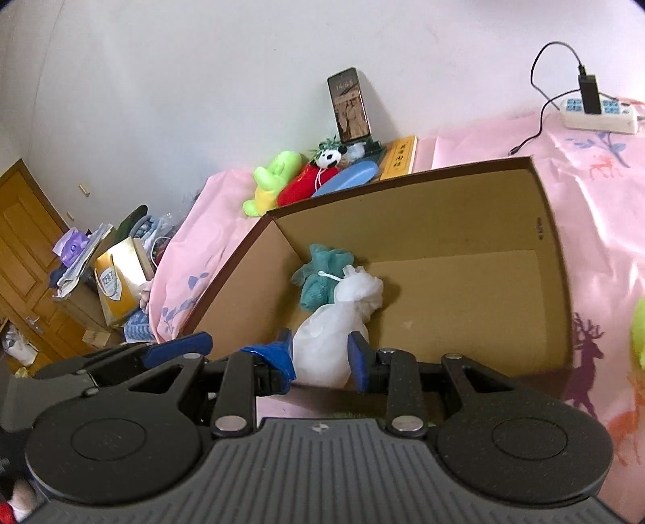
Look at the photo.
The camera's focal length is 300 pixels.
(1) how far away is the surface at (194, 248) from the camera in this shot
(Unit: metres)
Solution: 0.686
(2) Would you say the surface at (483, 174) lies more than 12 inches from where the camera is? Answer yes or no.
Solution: no
